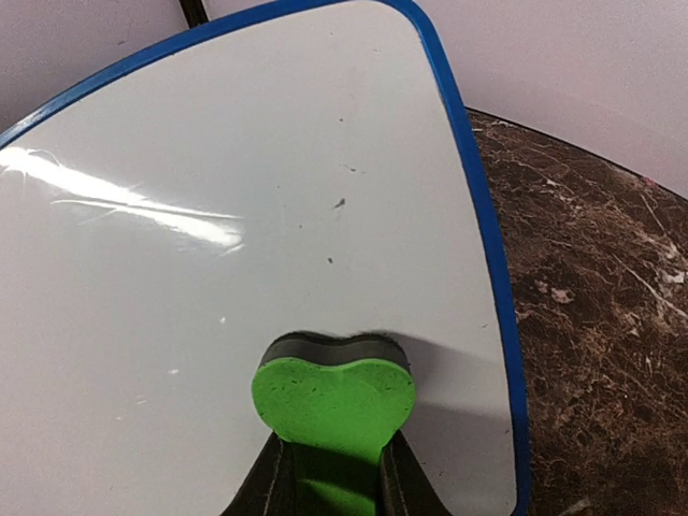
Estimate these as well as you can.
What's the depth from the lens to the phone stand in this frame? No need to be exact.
The camera can't see the phone stand from here.
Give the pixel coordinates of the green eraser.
(333, 392)
